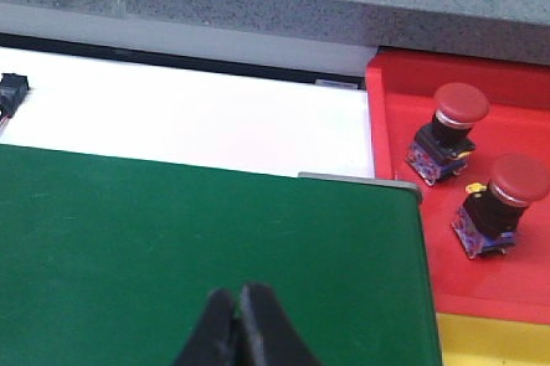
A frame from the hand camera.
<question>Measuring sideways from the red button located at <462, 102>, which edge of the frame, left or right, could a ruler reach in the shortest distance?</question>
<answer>right</answer>
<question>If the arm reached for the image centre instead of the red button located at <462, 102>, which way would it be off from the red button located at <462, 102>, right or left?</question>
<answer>left</answer>
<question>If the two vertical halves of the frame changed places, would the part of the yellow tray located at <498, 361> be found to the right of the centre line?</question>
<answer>no</answer>
